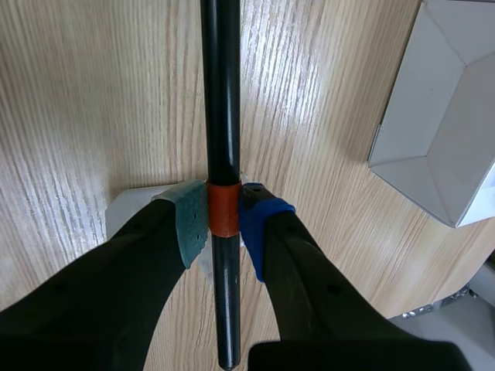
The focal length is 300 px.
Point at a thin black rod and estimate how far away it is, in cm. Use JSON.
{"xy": [222, 93], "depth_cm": 9.1}
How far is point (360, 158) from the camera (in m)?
0.23
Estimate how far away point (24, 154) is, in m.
0.14
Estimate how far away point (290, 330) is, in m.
0.07
